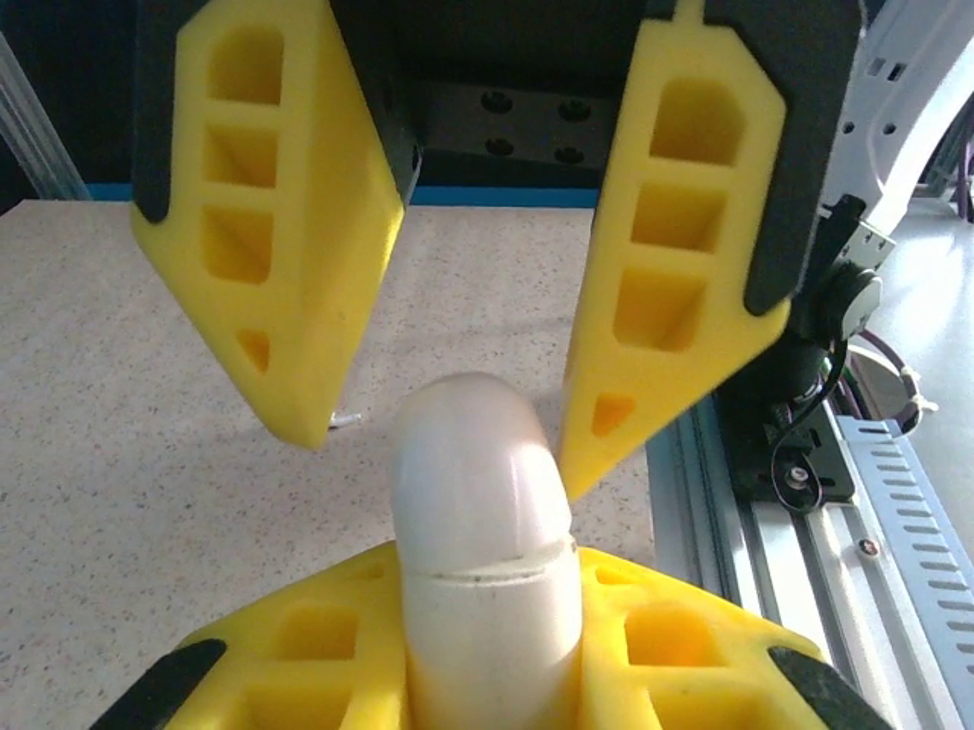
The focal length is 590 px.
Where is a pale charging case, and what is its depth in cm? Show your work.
Position in the image: (484, 533)
Edges: (400, 562), (574, 542)
Size in pixels = sqrt((574 - 400)^2 + (562 - 542)^2) = 175 px
Actual size ≈ 1.9 cm
Distance = focal length * actual size / size in pixels = 590 * 1.9 / 175 = 6.4 cm
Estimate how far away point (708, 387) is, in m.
0.074
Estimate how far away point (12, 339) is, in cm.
50.7
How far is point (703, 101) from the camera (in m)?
0.074
